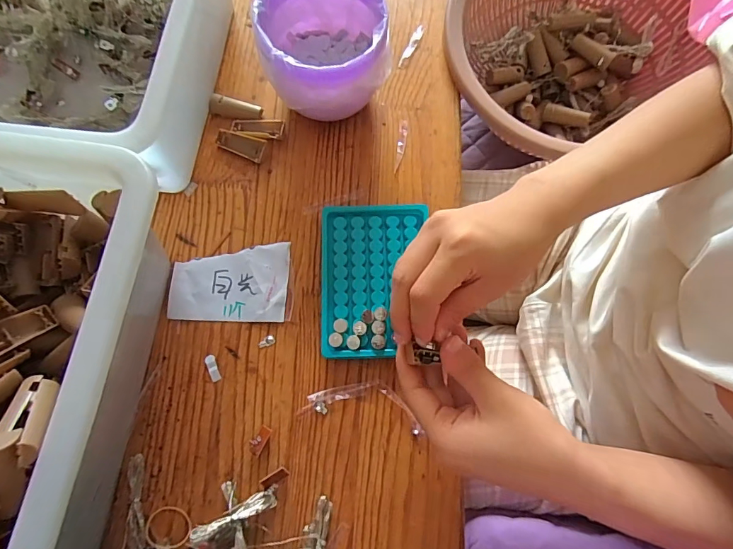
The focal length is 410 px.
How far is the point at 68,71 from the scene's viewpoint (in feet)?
1.271

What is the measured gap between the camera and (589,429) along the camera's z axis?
34.1 centimetres

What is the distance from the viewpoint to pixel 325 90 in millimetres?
338

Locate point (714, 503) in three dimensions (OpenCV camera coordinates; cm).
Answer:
(20.8, 13.6, 24.2)

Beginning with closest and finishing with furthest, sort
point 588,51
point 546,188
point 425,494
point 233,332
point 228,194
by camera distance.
point 546,188 < point 425,494 < point 233,332 < point 228,194 < point 588,51

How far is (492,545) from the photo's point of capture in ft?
1.007

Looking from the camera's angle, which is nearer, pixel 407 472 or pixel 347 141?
pixel 407 472

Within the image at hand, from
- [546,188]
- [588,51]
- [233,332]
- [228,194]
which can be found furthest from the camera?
[588,51]

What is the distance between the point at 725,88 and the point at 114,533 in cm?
51.9

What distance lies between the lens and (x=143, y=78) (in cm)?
38.1

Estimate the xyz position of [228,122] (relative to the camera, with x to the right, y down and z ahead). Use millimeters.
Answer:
(-133, -146, 391)

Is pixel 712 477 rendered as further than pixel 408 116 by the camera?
No

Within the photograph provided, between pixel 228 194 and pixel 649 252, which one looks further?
pixel 228 194

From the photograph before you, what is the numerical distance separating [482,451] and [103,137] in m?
0.298

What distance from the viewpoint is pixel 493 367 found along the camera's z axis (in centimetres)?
38.5

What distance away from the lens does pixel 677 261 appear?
11.54 inches

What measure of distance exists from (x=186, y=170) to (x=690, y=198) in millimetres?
397

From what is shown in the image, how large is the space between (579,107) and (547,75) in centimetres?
5.4

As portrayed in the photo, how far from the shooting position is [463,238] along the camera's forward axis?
223mm

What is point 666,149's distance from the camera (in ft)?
0.872

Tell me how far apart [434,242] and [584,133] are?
354 millimetres

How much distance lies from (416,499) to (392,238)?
0.210 m

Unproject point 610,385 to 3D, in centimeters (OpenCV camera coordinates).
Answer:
(19.7, 9.0, 32.9)
